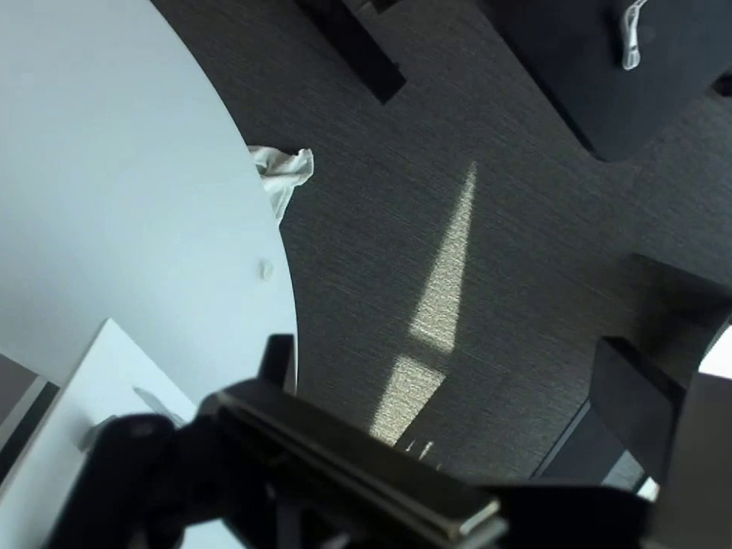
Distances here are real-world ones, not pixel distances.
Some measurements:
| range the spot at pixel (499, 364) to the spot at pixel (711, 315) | 50 centimetres |
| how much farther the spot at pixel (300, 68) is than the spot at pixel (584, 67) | 65 centimetres |
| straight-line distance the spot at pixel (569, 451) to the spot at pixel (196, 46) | 143 centimetres |
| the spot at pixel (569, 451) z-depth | 163 centimetres |
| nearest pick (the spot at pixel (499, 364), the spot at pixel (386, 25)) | the spot at pixel (386, 25) |
